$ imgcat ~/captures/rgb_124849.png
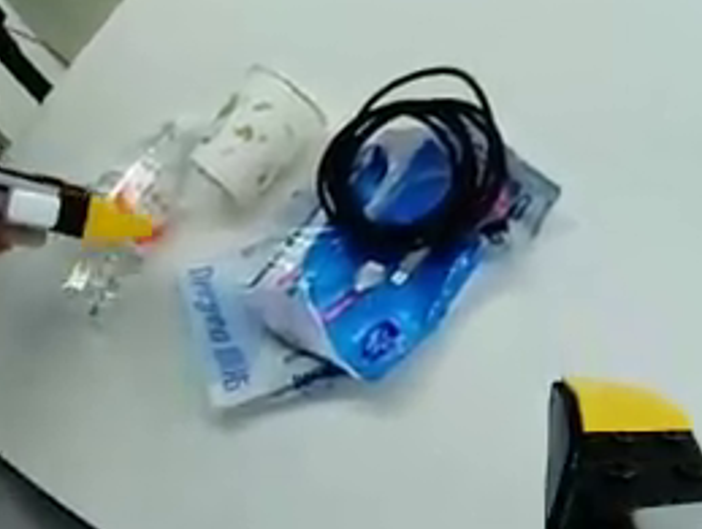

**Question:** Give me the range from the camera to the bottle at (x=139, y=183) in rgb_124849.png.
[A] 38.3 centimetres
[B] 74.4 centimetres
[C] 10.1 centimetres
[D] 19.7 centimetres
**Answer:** A

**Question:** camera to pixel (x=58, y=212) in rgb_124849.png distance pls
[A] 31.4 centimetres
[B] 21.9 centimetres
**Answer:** A

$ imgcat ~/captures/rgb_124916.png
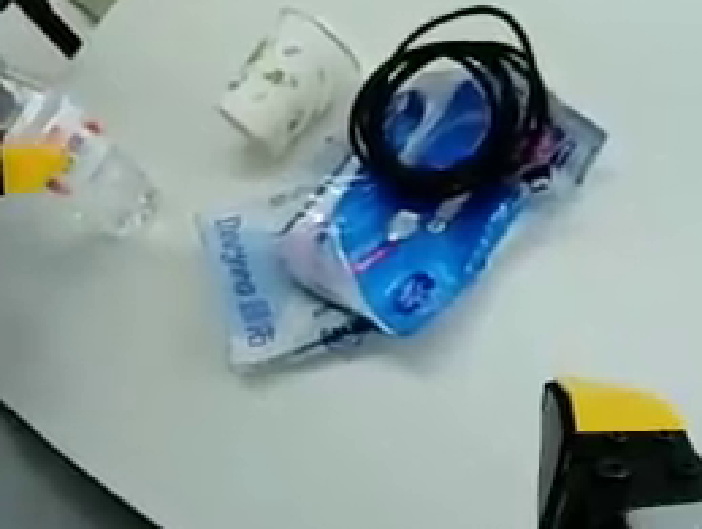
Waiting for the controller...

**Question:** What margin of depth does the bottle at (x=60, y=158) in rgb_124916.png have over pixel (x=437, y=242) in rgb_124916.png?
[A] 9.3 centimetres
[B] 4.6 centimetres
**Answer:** B

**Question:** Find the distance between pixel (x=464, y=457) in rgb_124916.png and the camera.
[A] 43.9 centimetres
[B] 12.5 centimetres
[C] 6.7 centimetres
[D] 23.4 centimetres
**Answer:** D

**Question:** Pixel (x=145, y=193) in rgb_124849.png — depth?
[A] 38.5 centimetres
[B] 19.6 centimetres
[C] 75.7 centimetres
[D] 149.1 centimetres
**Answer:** A

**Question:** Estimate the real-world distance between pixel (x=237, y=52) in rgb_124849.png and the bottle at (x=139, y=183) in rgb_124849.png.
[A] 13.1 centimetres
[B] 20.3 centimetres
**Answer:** B

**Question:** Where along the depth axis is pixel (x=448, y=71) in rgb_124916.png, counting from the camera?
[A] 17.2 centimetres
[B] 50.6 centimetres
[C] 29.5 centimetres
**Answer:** C

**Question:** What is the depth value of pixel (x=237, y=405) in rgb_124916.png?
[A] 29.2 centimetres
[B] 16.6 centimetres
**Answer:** A

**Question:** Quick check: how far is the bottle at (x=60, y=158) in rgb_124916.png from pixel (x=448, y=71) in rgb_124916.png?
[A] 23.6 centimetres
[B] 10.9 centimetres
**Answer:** A

